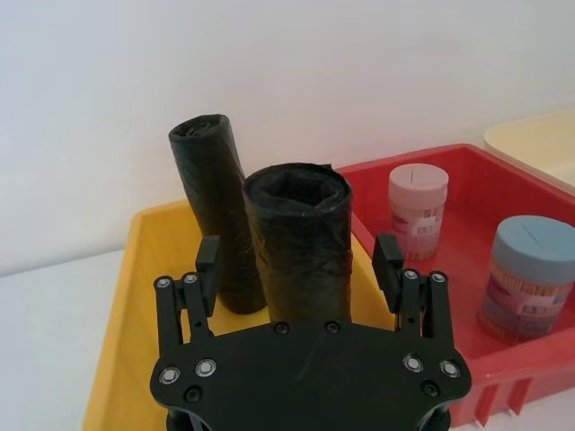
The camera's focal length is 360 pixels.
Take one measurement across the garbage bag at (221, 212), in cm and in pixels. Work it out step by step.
Actual size ≈ 17.2 cm
Edges: (196, 118), (249, 312)
Size in pixels = √((249 - 196)² + (312 - 118)²) = 201 px
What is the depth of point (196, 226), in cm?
38.2
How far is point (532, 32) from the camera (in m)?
0.42
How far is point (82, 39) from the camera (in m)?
0.32
